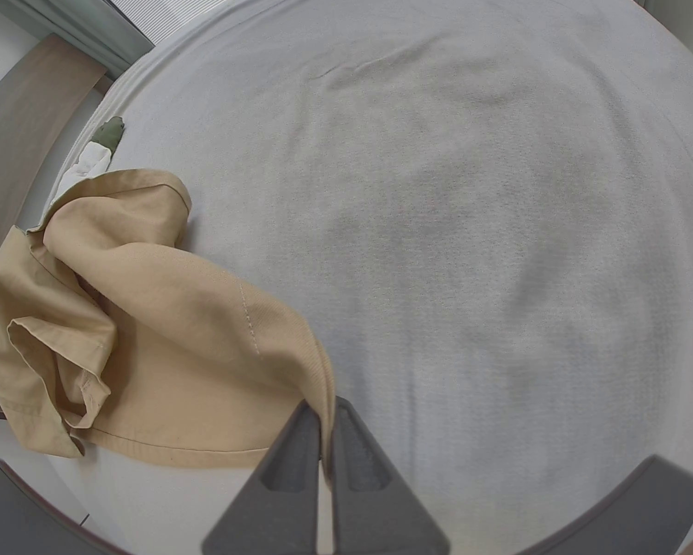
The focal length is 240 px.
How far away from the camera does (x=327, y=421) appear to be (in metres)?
0.073

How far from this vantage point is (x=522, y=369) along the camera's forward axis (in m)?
0.077

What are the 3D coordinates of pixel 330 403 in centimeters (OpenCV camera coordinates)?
(-0.5, 4.3, 7.7)

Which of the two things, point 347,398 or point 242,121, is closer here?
point 347,398

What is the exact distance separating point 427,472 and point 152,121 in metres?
0.433

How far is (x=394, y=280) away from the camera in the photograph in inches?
3.89

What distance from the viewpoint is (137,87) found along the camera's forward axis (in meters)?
0.315

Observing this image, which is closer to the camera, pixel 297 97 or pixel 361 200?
pixel 361 200

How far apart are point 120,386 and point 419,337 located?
199 mm

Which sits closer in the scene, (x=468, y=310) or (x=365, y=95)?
(x=468, y=310)

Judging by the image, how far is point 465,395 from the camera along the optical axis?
0.081m

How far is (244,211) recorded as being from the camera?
131 millimetres

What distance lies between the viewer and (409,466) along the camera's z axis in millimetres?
79

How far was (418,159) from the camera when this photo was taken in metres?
0.108

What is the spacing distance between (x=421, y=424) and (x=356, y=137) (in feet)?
0.461

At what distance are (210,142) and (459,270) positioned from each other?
203mm

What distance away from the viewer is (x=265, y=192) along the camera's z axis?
130 mm

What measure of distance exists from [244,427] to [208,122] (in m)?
0.241

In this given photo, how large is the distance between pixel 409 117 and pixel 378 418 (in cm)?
14.8

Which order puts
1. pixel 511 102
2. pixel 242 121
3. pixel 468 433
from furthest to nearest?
pixel 242 121
pixel 511 102
pixel 468 433

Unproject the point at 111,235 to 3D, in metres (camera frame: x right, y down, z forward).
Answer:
(-0.140, -0.025, 0.102)

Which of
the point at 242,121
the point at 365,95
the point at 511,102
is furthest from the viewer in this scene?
the point at 242,121

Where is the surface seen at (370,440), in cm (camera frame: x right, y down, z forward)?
(0.8, 4.9, 6.5)
